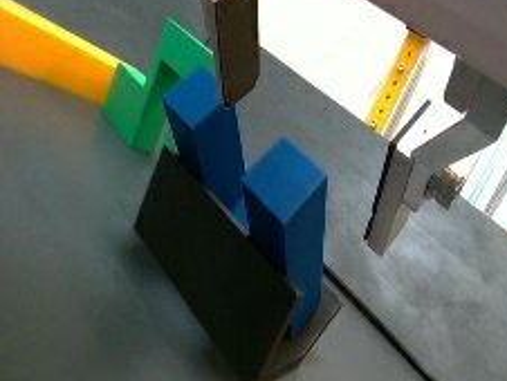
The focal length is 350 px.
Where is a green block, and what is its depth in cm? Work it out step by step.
Pixel: (135, 106)
Edges: (118, 130), (192, 34)
Apparent size = √((192 - 118)² + (130 - 34)²) = 121 px
Physical size ≈ 11.0 cm
Distance = focal length · physical size / apparent size = 350 · 11.0 / 121 = 31.8 cm
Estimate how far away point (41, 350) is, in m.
0.13
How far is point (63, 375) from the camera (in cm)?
12.9
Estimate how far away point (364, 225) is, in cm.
44.1
